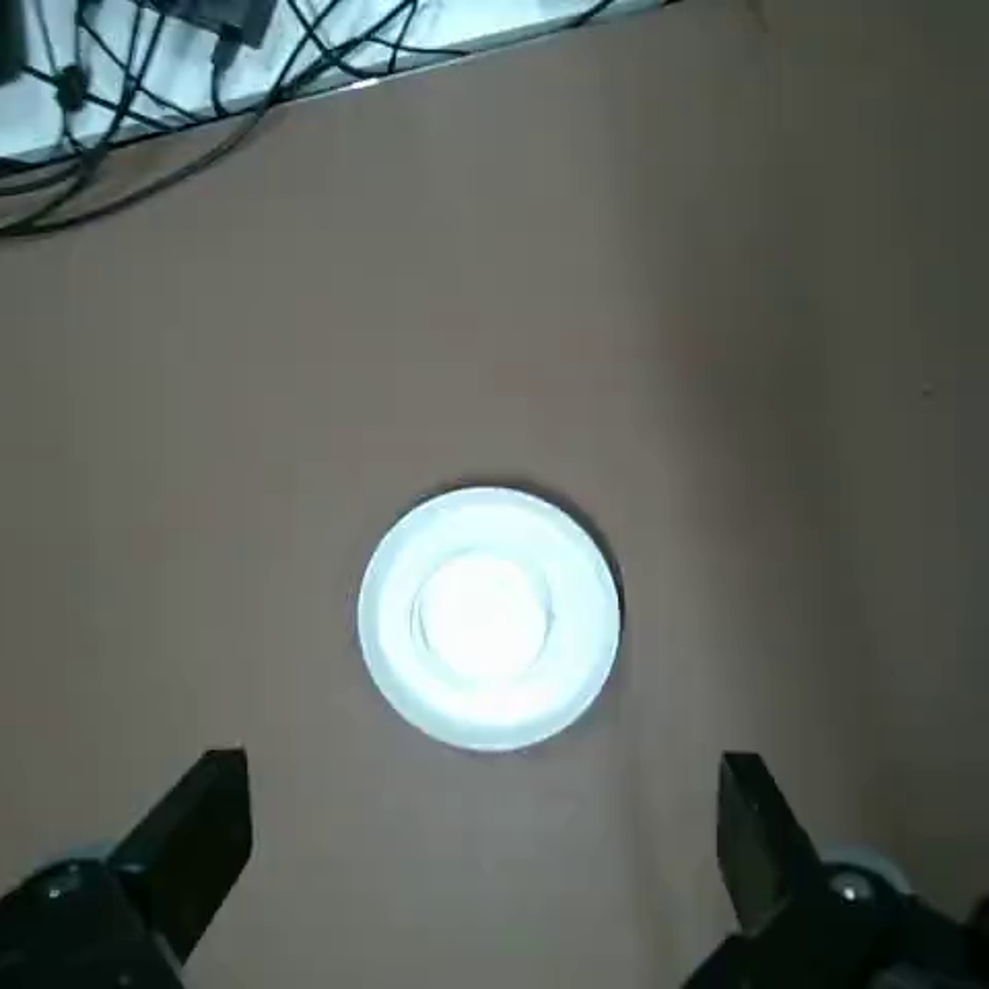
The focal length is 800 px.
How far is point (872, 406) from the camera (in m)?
0.55
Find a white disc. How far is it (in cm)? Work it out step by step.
Location: (489, 602)
Edge pixels: (359, 619), (621, 619)
Size in the image = 621 − 359 = 262 px
True size ≈ 18.9 cm
Depth = focal length × true size / size in the image = 800 × 18.9 / 262 = 57.7 cm
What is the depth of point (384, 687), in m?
0.58
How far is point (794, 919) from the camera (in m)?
0.09
